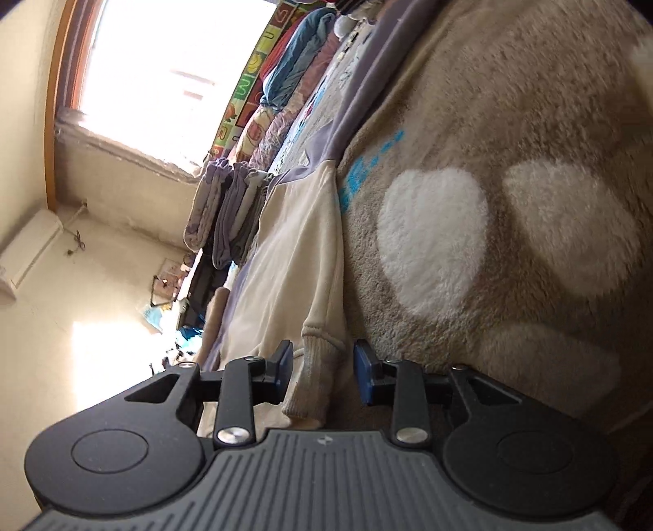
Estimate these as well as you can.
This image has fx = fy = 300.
The blanket at (x=510, y=102) is at a depth of 0.08 m.
The picture puts pixel (x=301, y=34) at a depth of 1.04 m.
Going straight from pixel (x=106, y=176) to the blanket at (x=510, y=102) covers 2.76 m.
The z-distance from the camera to pixel (x=227, y=244) is 0.78 m.
In terms of distance to the camera, between pixel (x=405, y=113) and pixel (x=189, y=170) the larger belongs to pixel (x=189, y=170).
